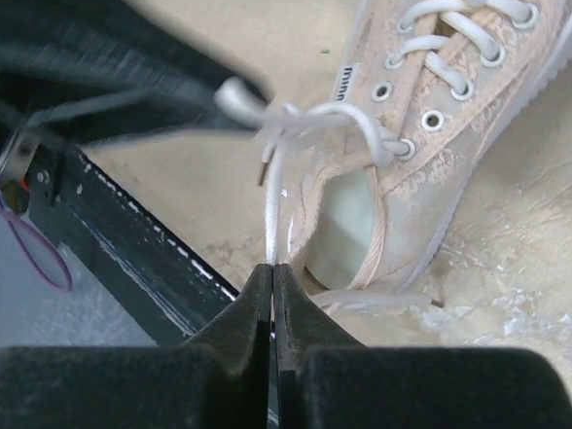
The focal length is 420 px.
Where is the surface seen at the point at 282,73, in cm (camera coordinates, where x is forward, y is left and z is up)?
(27.7, 0.2, 9.1)

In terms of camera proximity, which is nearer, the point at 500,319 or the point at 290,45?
the point at 500,319

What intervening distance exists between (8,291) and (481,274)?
0.631 metres

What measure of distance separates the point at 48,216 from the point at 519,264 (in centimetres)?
47.6

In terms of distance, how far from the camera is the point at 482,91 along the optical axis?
6.54 inches

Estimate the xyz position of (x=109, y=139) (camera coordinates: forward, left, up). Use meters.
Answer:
(0.157, 0.066, 0.028)

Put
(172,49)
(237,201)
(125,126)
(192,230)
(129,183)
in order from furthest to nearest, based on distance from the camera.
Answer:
(129,183) → (192,230) → (237,201) → (125,126) → (172,49)

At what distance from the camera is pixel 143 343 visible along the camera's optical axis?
1.393 ft

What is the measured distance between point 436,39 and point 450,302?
0.148 m

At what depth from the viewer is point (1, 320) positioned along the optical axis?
63.2cm

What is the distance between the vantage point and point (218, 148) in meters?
0.322

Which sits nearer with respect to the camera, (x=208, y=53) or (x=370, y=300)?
(x=208, y=53)

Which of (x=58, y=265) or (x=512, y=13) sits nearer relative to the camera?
(x=512, y=13)

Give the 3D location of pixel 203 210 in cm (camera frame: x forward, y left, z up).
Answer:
(34.5, 6.7, 0.3)

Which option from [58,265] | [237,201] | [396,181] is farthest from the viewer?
[58,265]

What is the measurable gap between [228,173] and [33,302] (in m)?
0.405

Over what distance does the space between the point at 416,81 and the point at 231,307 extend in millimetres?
124

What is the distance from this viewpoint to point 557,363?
0.221 meters

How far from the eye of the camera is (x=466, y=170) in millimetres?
179

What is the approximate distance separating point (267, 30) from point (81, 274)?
1.127 feet

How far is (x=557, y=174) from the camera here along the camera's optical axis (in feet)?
0.672

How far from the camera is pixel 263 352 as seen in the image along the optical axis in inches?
2.87

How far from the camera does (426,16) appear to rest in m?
0.172
